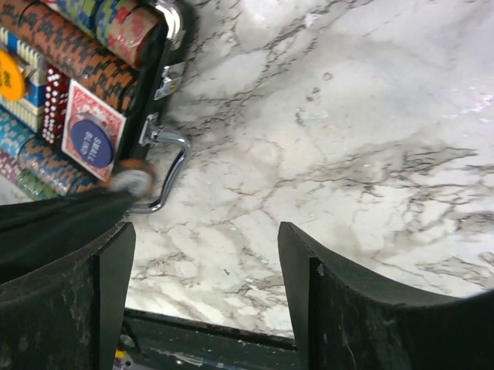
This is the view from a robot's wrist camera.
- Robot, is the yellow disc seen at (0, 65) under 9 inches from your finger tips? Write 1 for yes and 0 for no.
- 0
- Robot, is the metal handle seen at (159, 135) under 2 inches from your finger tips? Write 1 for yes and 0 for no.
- 0
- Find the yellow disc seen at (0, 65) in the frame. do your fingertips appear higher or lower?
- lower
